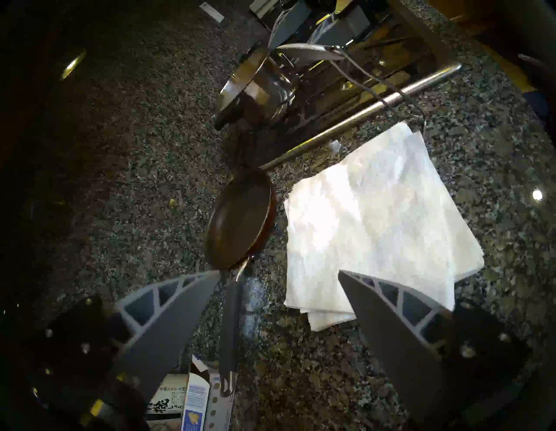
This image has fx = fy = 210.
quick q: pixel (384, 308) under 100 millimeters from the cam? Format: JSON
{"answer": true}
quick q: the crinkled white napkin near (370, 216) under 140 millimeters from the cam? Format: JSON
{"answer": false}
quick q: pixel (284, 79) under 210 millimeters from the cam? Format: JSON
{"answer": false}
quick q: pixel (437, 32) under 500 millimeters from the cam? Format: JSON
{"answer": true}
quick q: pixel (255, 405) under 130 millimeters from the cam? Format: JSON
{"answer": false}
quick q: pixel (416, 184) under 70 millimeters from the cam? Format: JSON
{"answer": false}
